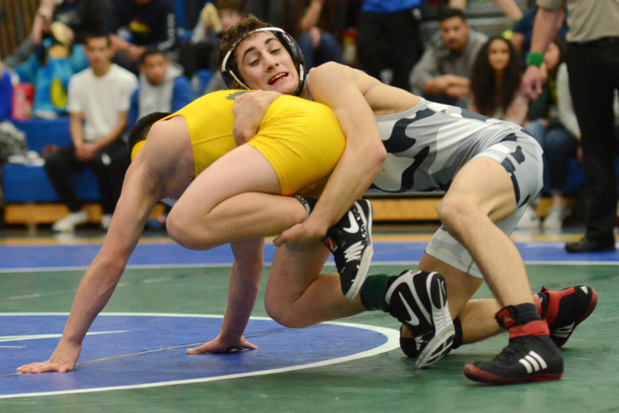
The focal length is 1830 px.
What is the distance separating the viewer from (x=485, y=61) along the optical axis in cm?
1330

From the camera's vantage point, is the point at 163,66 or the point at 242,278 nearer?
the point at 242,278

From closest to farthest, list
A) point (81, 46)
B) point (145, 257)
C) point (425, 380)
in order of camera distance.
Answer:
point (425, 380), point (145, 257), point (81, 46)

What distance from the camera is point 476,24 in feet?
54.2

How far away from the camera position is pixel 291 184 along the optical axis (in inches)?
200

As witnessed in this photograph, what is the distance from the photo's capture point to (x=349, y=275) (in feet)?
16.2

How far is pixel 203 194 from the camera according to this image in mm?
4891

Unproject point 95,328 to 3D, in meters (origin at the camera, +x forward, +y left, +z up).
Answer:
(6.69, 0.78, -0.45)

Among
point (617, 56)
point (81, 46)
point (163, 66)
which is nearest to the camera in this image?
point (617, 56)

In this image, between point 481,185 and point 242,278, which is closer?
point 481,185

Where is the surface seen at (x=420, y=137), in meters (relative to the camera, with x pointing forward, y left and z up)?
(5.30, -0.32, 0.20)

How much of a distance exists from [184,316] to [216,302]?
0.68 meters

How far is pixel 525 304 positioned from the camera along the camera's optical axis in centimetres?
454

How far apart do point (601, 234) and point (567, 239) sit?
1.71m

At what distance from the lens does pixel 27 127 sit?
16.7 meters

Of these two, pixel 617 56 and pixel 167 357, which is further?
pixel 617 56

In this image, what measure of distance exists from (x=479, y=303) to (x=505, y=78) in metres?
7.92

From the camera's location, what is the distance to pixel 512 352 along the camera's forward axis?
4.48m

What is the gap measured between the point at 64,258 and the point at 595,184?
333 cm

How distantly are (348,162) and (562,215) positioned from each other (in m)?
8.77

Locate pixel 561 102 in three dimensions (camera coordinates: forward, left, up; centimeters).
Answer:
(1330, -183, 76)

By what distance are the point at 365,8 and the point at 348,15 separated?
173 cm

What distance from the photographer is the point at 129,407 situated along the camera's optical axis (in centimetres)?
421
